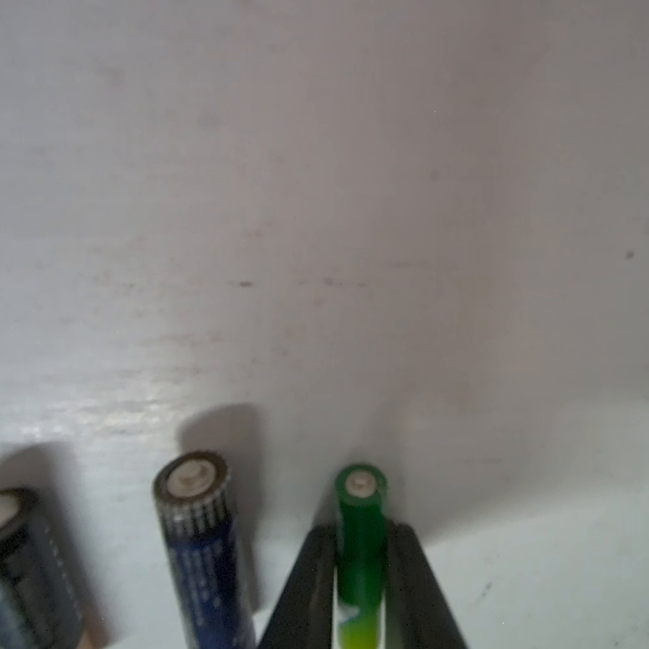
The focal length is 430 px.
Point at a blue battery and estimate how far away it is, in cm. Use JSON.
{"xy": [203, 566], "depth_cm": 7.6}
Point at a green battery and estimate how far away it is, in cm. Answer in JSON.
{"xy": [362, 579], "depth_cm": 8.6}
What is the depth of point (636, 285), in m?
0.08
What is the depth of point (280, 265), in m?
0.07
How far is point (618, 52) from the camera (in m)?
0.06
